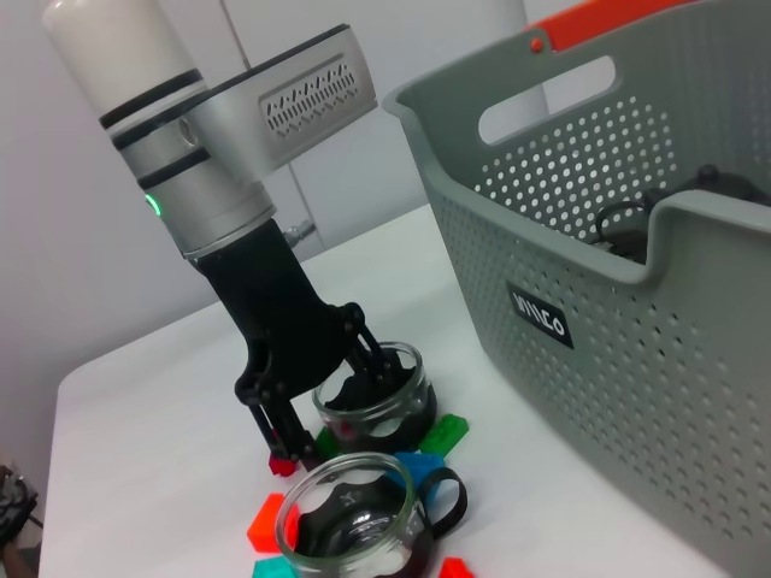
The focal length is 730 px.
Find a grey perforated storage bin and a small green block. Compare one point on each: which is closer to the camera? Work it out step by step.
Grey perforated storage bin: at (657, 391), depth ≈ 29.1 cm
Small green block: at (448, 432), depth ≈ 45.5 cm
Comparison: 29.1 < 45.5
Answer: grey perforated storage bin
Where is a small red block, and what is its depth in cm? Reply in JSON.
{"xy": [260, 532], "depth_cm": 42.5}
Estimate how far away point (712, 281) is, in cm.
22.2
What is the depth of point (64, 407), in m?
0.69
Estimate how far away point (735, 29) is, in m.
0.49
